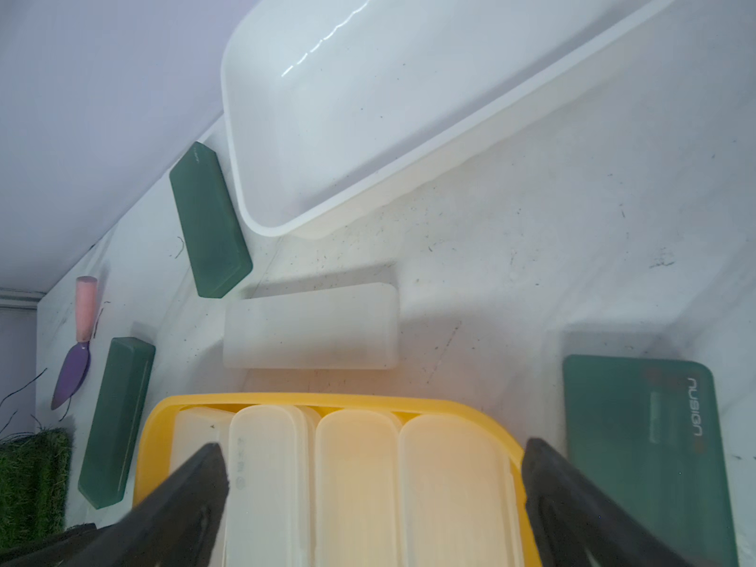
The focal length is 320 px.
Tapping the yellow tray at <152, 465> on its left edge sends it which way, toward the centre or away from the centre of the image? Toward the centre.
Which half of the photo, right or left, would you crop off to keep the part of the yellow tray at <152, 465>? Right.
